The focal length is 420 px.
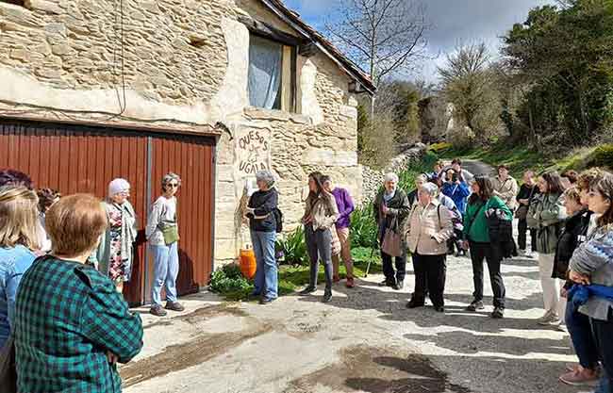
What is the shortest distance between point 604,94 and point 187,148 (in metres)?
19.5

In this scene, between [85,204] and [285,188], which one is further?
[285,188]

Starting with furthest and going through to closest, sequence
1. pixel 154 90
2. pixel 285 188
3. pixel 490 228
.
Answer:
pixel 285 188 > pixel 154 90 > pixel 490 228

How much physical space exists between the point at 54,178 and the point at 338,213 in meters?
3.68

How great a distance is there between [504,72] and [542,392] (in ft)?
81.1

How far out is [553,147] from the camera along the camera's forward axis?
837 inches

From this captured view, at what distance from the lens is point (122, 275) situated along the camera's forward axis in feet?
15.5

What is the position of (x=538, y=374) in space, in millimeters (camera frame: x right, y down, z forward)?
(2046, 1575, 3721)

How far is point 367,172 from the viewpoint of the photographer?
13.5 meters

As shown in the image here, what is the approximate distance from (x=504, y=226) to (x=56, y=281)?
468 centimetres

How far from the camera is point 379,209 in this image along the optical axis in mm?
6660

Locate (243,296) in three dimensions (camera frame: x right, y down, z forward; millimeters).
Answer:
(-914, 1457, 6137)

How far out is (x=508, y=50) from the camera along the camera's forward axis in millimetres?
22969

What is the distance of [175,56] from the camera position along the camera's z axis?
627 cm

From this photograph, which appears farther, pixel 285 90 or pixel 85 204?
pixel 285 90

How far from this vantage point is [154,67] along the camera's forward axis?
19.7 feet

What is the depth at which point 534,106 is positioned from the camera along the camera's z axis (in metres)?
23.0

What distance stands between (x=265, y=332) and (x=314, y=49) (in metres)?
5.44

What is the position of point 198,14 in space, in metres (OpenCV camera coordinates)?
(-1.69, -2.84, 6.57)

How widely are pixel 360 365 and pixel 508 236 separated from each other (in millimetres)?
2439

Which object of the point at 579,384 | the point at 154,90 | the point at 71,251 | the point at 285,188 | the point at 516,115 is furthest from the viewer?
the point at 516,115

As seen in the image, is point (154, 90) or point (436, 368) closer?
point (436, 368)

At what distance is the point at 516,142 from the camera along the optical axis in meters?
26.2
